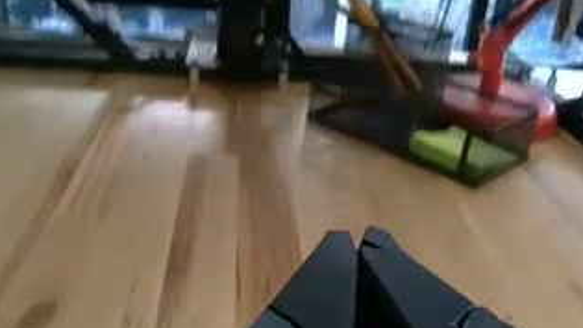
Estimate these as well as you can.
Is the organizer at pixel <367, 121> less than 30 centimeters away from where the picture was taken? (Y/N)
N

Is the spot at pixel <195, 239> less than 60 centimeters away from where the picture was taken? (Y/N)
Y

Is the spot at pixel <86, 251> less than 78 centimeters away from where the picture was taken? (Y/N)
Y

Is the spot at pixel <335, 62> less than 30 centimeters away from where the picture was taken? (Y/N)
N

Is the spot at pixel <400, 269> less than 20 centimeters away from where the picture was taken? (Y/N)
Y

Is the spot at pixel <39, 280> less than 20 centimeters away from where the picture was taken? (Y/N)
N

